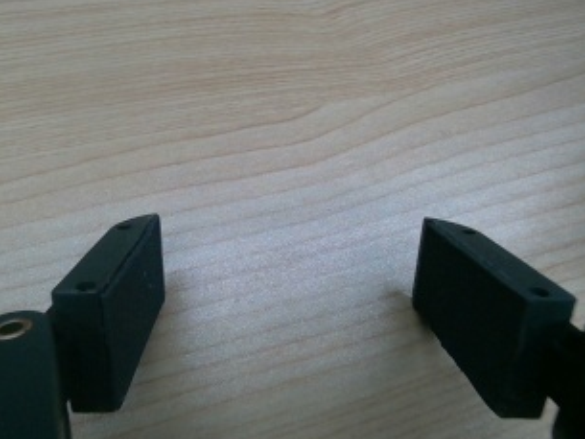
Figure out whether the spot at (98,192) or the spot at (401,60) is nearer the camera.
The spot at (98,192).

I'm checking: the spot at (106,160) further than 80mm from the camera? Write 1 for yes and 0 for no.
1

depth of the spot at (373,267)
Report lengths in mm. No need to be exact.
116mm.

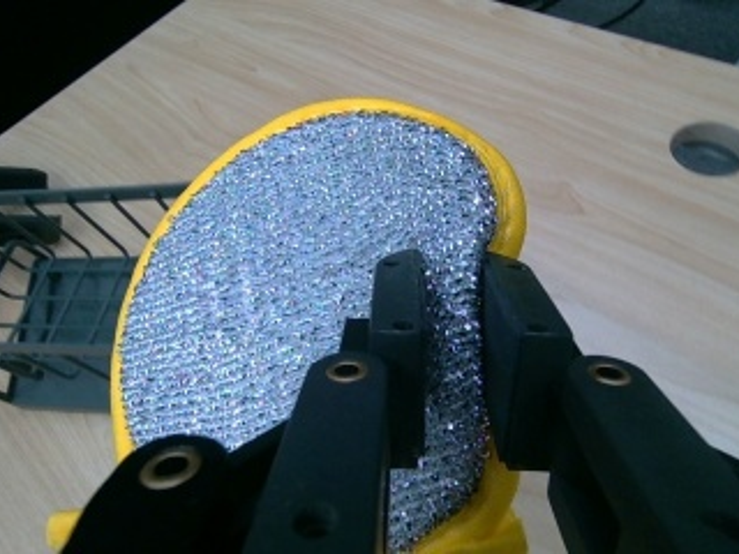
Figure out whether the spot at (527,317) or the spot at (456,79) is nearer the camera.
The spot at (527,317).

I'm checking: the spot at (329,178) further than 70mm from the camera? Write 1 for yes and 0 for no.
1

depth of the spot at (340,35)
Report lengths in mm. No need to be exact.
474mm.

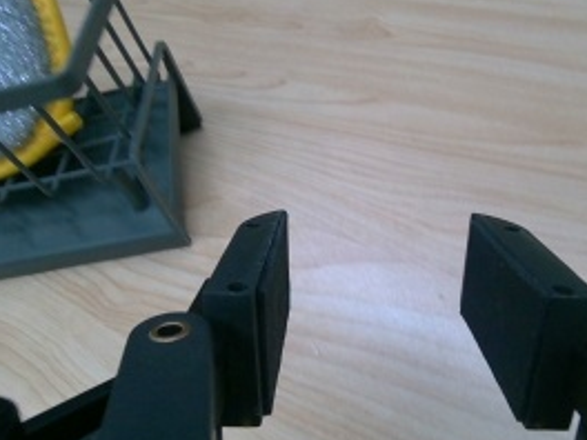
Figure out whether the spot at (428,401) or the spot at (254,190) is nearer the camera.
The spot at (428,401).

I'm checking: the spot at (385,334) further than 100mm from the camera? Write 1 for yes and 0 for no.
1

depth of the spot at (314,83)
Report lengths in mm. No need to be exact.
304mm.

